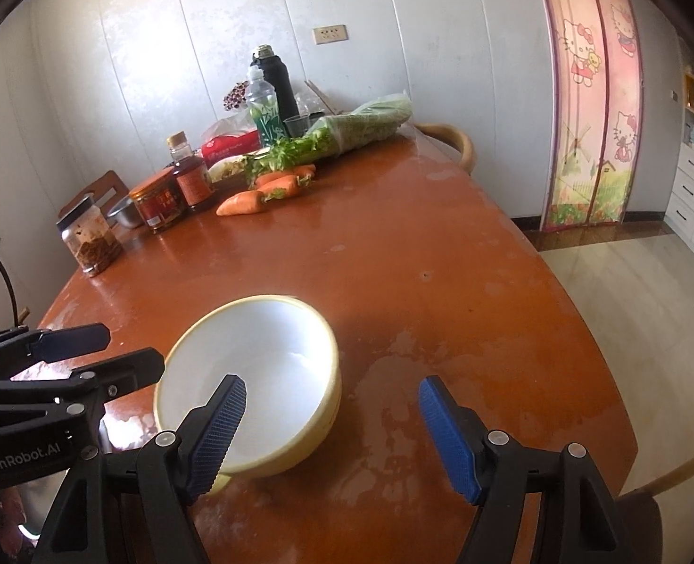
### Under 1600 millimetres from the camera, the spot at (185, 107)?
yes

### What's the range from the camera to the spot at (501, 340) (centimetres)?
18.3 centimetres

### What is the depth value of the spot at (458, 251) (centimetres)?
26.2 centimetres

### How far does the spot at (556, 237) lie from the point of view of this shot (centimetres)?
143.8 centimetres

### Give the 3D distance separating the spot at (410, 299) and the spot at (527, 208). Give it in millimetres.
1570 millimetres

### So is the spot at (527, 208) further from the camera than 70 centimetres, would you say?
yes

